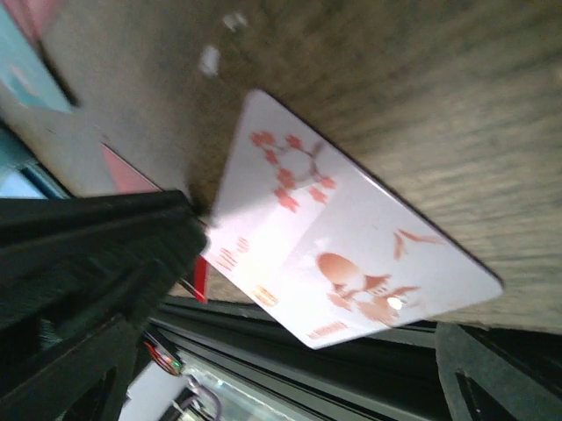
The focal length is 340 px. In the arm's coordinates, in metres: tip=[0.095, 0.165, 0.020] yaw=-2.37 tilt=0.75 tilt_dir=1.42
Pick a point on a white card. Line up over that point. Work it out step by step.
White card: at (322, 247)
Spot straight below the gripper: (310, 300)
Error right in the picture ≈ 0.001 m
Error up in the picture ≈ 0.028 m
Picture right, in the arm's axes = (cos(yaw), sin(yaw)) = (cos(-2.37), sin(-2.37)) = (-0.717, -0.697)
Picture up, in the arm's axes = (-sin(yaw), cos(yaw)) = (0.697, -0.717)
Move = error right · picture right + error up · picture up = 0.001 · (-0.717, -0.697) + 0.028 · (0.697, -0.717) = (0.019, -0.021) m
Goal = tip + move = (0.095, 0.165) + (0.019, -0.021) = (0.114, 0.144) m
Distance to move = √(0.019² + (-0.021)²) = 0.028 m
Lined up before moving (within 0.02 m)? 0.028 ≥ 0.02, so no
